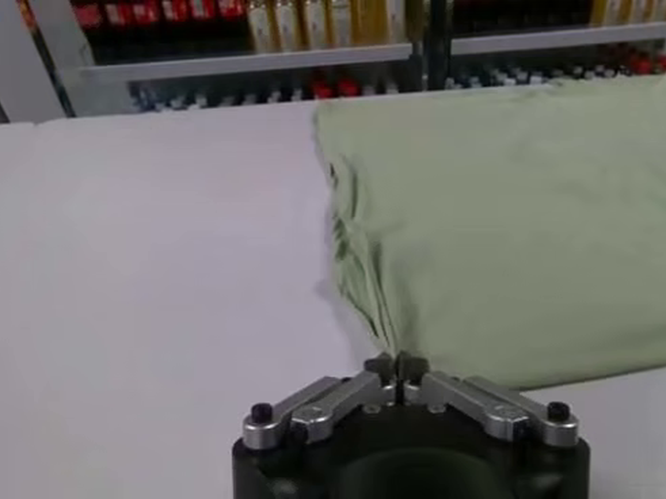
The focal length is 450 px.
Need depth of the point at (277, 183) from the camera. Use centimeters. 43.0
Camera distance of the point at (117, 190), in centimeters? 44.5
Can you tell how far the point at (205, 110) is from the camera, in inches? 24.2
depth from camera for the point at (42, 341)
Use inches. 11.3
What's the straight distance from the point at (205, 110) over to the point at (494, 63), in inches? 46.9
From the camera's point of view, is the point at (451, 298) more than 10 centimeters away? yes
